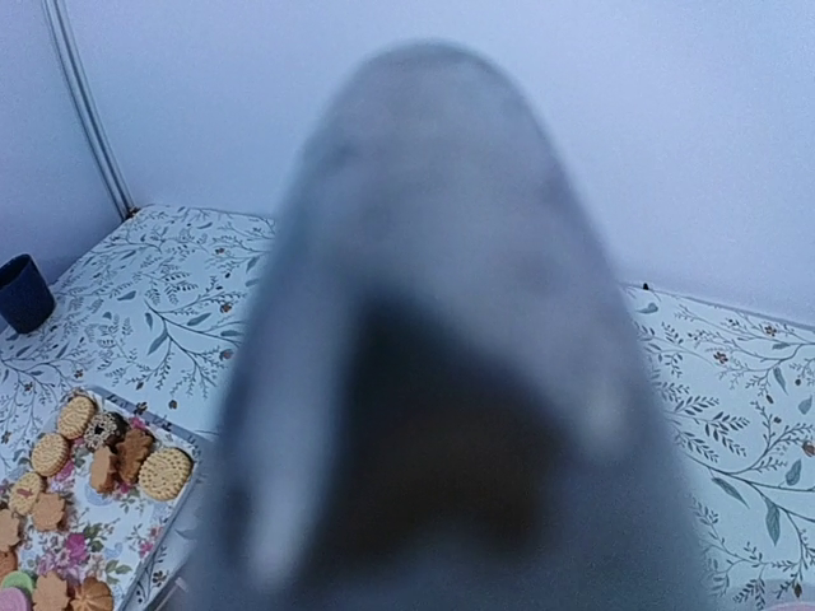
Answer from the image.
Q1. Suppose the image is mirrored across its horizontal midline. Is the dotted round cookie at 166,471 then right or left of centre?
A1. left

Q2. If the robot shifts sideways to the camera's right, does it go away from or toward the dotted round cookie?
A2. away from

Q3. Pulling the floral tray at 108,540 toward the side edge of the photo it's closest to: right or left?
A3. left

